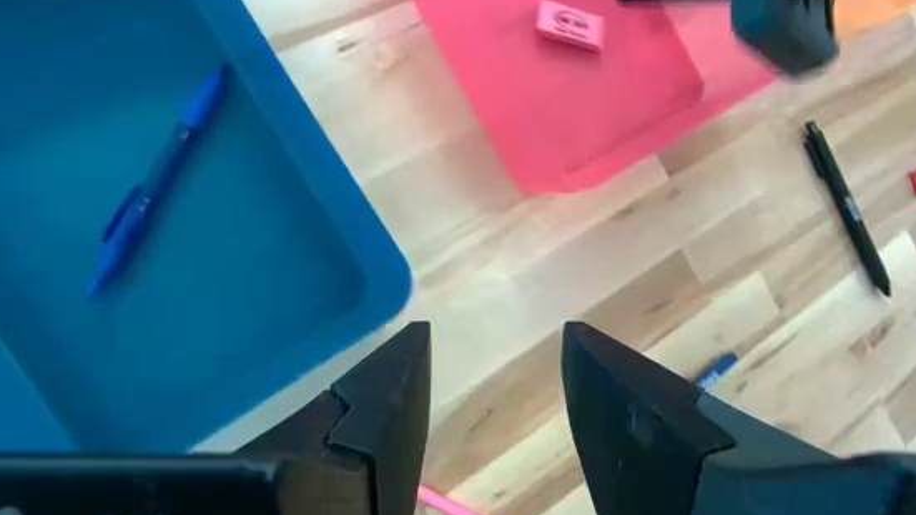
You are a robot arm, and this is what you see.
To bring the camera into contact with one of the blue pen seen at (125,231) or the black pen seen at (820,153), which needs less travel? The blue pen
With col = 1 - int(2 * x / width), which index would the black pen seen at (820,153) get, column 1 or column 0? Column 0
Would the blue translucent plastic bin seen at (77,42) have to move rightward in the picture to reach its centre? Yes
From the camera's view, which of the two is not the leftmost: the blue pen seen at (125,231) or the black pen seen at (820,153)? The black pen
